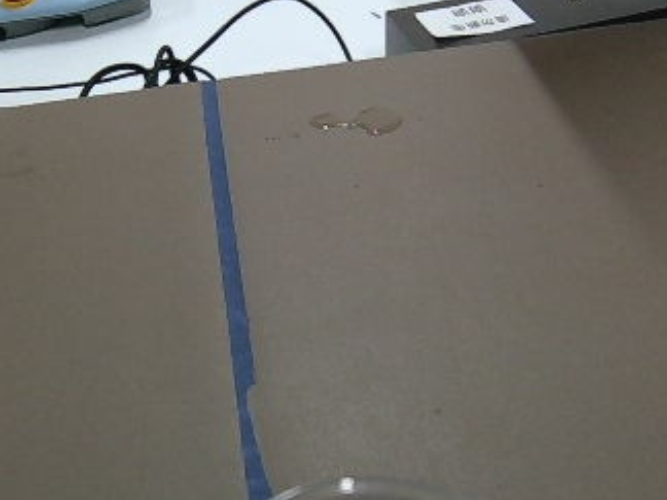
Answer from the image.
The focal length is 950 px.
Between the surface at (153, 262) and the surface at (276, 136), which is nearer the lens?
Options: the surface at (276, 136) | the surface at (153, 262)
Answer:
the surface at (153, 262)
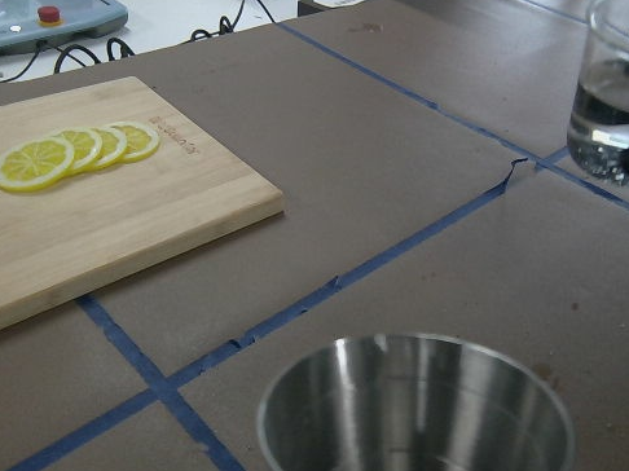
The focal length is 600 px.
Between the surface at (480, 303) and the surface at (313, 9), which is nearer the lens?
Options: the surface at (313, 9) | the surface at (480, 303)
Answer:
the surface at (480, 303)
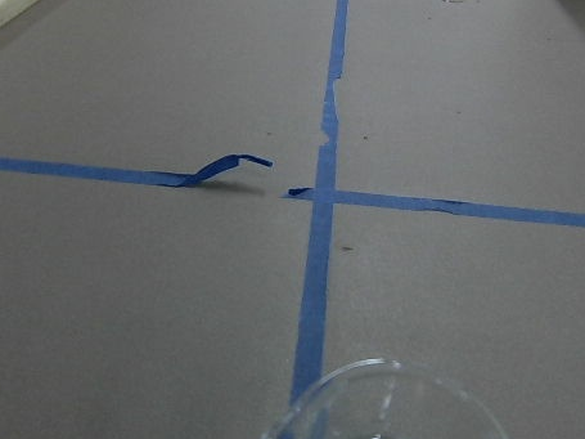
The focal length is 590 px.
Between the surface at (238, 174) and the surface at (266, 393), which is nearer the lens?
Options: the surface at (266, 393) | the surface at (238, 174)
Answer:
the surface at (266, 393)
